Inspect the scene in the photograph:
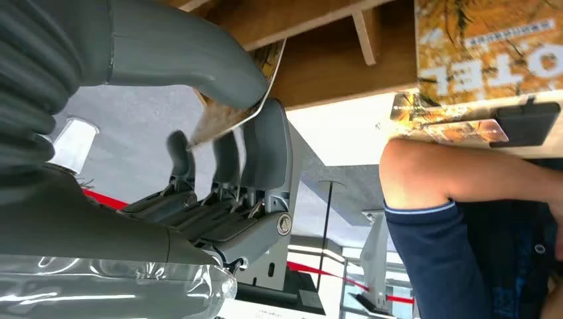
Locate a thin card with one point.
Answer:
(229, 113)

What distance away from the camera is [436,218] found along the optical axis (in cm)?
35.6

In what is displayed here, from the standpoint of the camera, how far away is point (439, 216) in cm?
35.4

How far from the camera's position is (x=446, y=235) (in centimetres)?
35.6

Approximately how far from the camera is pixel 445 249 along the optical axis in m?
0.359

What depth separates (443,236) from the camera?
1.172 ft

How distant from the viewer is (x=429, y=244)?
14.35 inches

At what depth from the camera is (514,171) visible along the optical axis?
33.4 centimetres

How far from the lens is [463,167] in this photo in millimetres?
342
